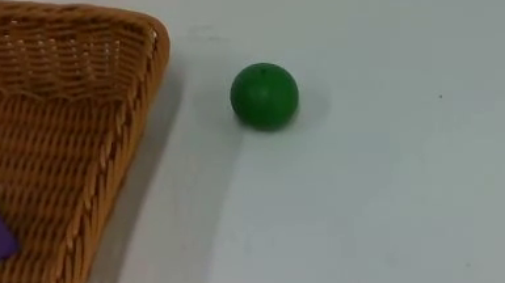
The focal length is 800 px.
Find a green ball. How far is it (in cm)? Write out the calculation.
Pixel: (264, 91)
Endpoints: (230, 96), (298, 96)
Size in pixels = 298 − 230 = 68 px
Actual size ≈ 4.3 cm
Depth = focal length × actual size ÷ size in pixels = 800 × 4.3 ÷ 68 = 50.6 cm
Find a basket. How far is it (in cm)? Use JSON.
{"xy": [42, 88], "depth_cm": 53.7}
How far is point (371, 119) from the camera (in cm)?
52.0
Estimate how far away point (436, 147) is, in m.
0.502
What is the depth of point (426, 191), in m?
0.477
